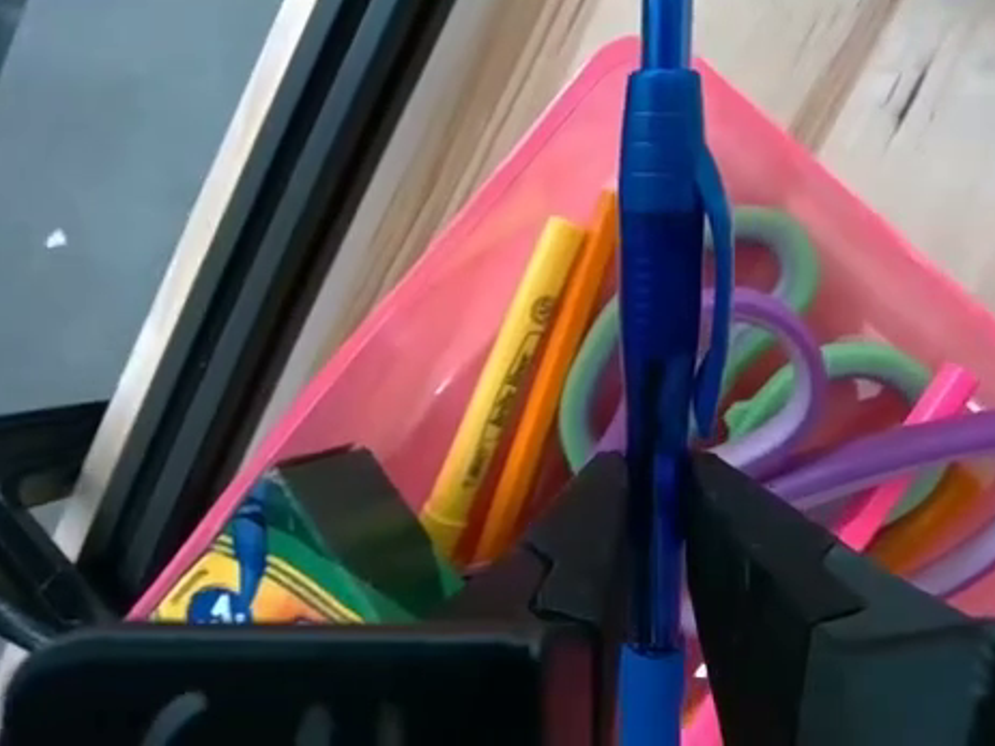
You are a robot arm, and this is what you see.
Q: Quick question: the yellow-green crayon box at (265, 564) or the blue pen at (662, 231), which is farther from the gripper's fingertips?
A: yellow-green crayon box
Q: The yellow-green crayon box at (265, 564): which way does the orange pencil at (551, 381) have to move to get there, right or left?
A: left
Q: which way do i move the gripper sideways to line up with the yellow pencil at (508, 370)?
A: left
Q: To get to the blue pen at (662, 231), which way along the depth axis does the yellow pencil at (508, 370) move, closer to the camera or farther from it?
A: closer
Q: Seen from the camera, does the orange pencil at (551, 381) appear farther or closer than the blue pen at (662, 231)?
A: farther
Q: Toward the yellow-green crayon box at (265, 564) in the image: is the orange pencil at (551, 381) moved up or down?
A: down
